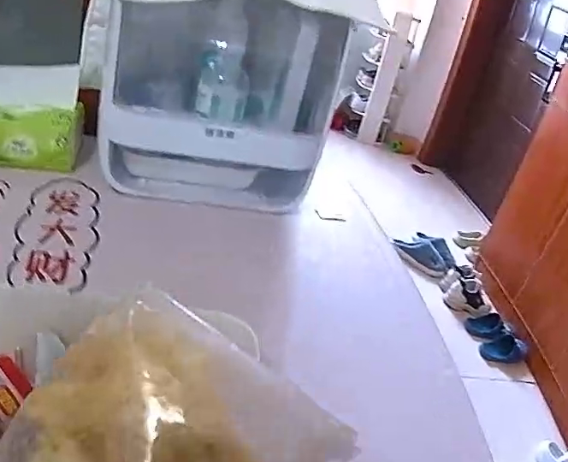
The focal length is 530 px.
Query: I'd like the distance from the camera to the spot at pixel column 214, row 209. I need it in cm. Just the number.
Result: 60.6
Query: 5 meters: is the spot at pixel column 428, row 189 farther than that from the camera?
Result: no
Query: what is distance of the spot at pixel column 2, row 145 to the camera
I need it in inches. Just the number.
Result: 21.8
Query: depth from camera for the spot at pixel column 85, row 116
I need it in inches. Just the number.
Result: 25.8
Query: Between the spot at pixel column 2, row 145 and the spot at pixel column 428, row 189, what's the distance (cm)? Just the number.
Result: 262.8
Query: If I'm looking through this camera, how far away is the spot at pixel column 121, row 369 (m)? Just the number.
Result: 0.093
